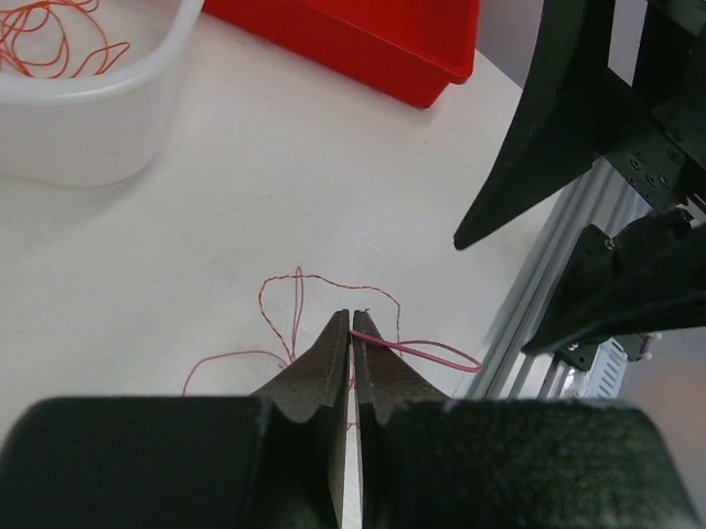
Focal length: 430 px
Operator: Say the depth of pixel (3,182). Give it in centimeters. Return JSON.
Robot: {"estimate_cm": 34.4}
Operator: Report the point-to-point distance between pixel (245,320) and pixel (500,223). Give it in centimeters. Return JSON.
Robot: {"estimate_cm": 24.2}
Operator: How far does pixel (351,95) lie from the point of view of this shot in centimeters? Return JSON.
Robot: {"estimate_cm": 51.2}
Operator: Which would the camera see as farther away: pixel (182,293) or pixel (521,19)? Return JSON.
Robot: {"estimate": "pixel (521,19)"}
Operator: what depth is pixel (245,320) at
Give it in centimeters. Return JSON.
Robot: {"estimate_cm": 37.2}
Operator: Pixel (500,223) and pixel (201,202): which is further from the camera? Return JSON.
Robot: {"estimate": "pixel (201,202)"}
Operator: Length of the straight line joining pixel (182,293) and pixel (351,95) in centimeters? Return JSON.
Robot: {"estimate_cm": 30.7}
